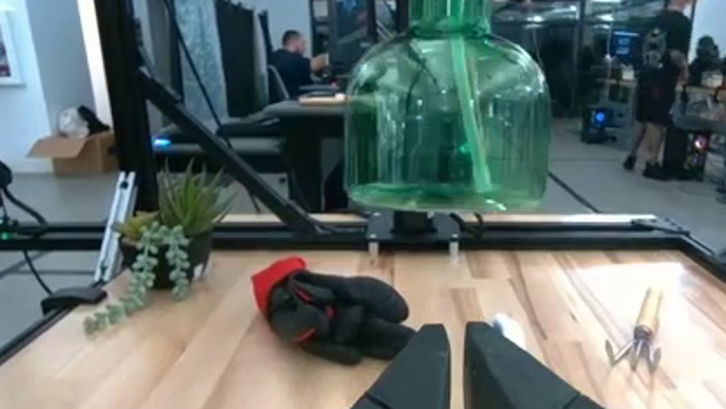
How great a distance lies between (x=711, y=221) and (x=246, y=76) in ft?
14.104

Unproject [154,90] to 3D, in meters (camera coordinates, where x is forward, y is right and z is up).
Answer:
(0.743, -0.260, 0.142)

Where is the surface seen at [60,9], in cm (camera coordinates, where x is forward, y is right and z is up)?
(577.0, -288.8, 185.0)

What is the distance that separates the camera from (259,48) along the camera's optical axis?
5.929 m

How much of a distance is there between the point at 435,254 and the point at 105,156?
5697 millimetres

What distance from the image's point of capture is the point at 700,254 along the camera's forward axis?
2.257 feet

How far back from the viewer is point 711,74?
4820mm

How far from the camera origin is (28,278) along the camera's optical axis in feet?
10.399

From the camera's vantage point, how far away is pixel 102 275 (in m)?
0.690

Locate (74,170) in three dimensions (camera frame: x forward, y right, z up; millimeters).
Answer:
(5637, -2751, 311)

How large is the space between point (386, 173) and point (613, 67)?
5957 mm

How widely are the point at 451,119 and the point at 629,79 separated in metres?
5.927

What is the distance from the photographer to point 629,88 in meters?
5.471

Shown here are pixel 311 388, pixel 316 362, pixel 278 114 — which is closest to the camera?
pixel 311 388

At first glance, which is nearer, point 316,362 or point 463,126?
point 463,126

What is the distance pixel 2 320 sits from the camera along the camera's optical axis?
8.744 ft

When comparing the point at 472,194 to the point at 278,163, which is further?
the point at 278,163

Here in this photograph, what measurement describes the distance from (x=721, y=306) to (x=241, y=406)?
1.608 feet

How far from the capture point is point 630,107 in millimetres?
5506

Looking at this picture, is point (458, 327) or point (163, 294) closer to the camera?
point (458, 327)

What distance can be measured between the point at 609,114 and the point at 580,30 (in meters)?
0.879

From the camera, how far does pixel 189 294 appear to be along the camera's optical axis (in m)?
0.633

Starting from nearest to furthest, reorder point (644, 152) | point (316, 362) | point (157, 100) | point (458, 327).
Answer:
1. point (316, 362)
2. point (458, 327)
3. point (157, 100)
4. point (644, 152)
